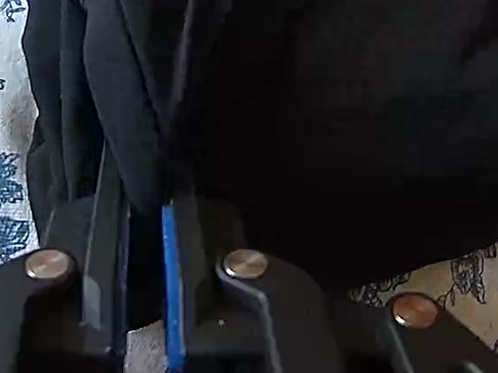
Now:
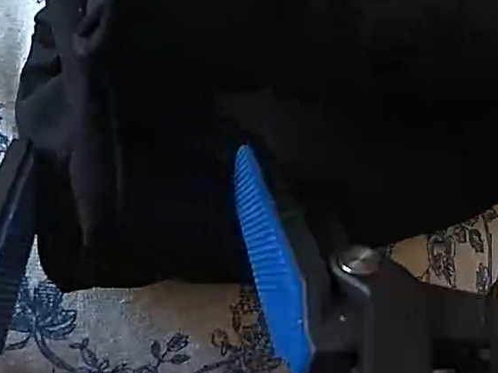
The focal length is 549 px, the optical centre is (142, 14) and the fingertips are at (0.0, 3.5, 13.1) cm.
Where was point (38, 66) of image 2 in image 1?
[48, 115]
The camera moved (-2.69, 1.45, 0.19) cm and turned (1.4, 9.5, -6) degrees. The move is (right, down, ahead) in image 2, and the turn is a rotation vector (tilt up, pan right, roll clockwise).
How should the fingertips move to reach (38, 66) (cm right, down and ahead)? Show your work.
In image 1: (48, 115)
Lens distortion: small
Without the rotation = (48, 115) rotated by (-1.4, -9.5, 6) degrees = (-61, 118)
Disparity in x = -61 − 38 = -99 px
Pixels from centre = -61 − 142 = -203 px
Depth = (focal length × move right − pixels from centre × move ahead) / disparity = (549 × (-2.69) − (-203) × 0.19) / (-99) = (-1476.81 − (-38.57)) / (-99) = -1438.24 / (-99) = 14.5 cm
Right of the camera = (x − centre x) × depth / focal length = (38 − 142) × 14.5 / 549 = -2.7 cm
Down from the camera = (y − centre y) × depth / focal length = (66 − 14) × 14.5 / 549 = 1.4 cm
Offset = (right, down, depth) − fingertips = (-2.7, 1.4, 14.5) − (0.0, 3.5, 13.1) = (-2.7, -2.1, 1.4) cm
Between the fingers? no
